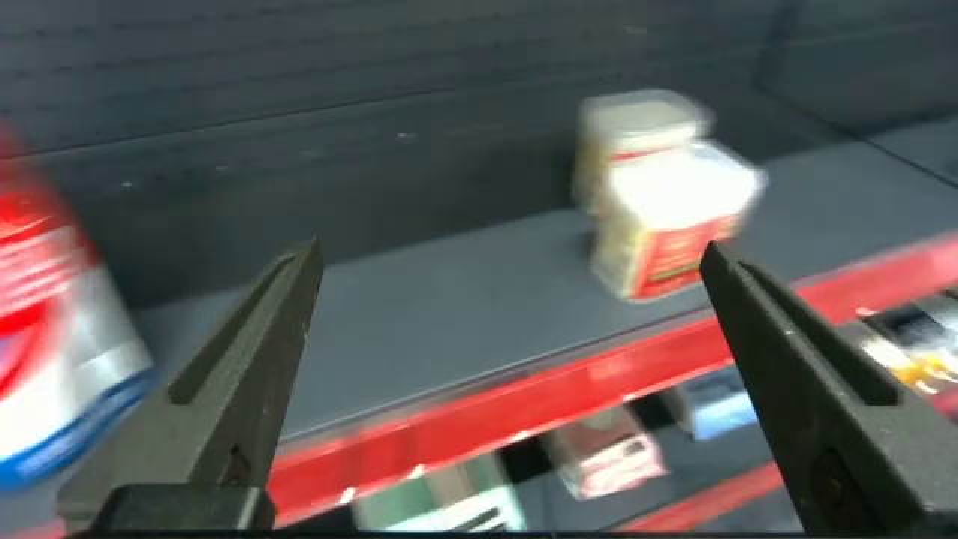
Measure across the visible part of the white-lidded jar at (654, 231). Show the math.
Physical size ≈ 12.3 cm
Edge pixels: (616, 295), (709, 143)
Size in the image = √((709 - 616)² + (295 - 143)²) = 178 px
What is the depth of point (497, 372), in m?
0.289
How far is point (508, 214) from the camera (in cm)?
40.2
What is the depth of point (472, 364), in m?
0.293
